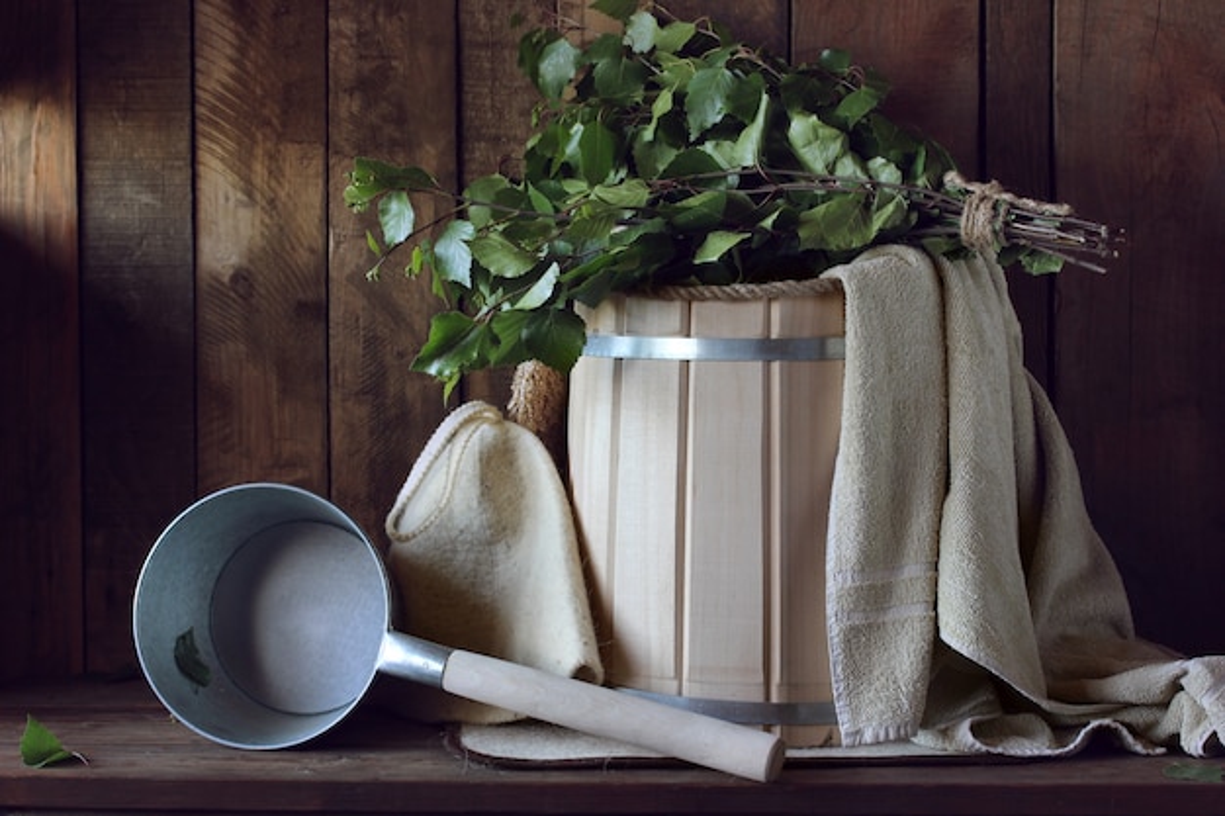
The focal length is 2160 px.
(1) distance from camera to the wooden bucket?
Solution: 1.53 meters
